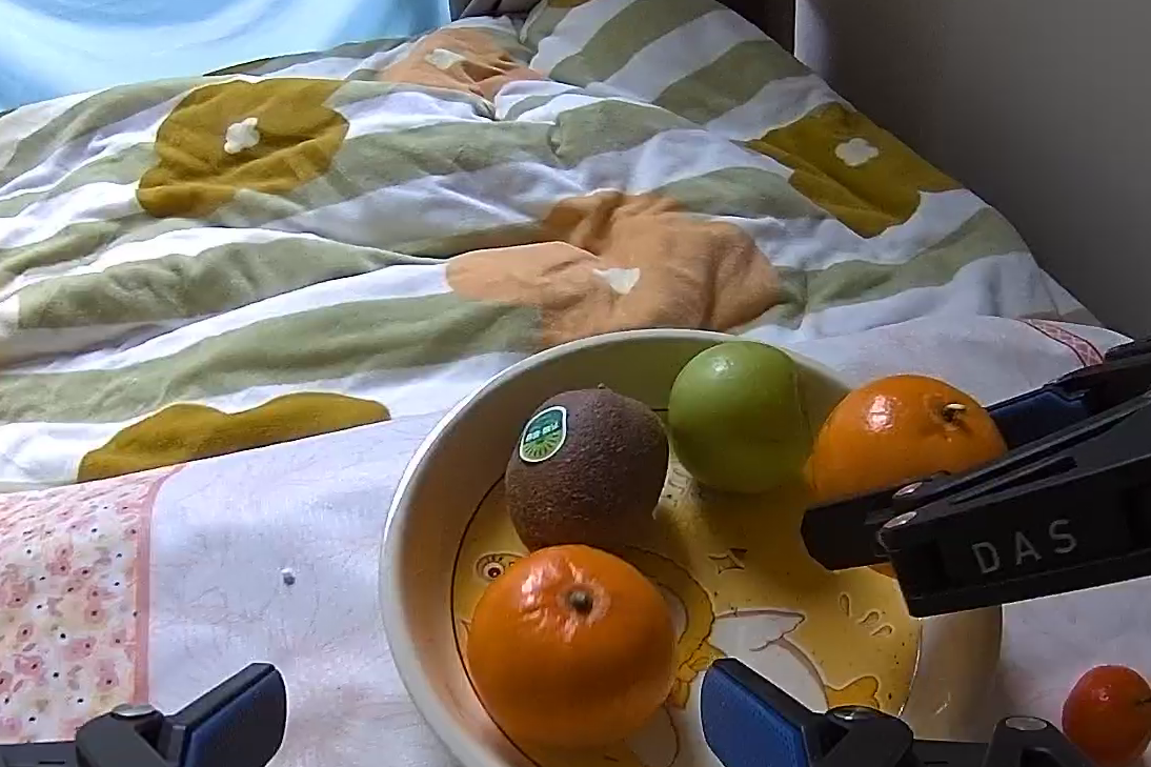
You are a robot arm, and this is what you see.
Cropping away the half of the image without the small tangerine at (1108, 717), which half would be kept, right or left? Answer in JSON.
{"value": "right"}

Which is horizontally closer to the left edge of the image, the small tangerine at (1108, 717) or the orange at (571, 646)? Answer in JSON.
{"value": "the orange"}

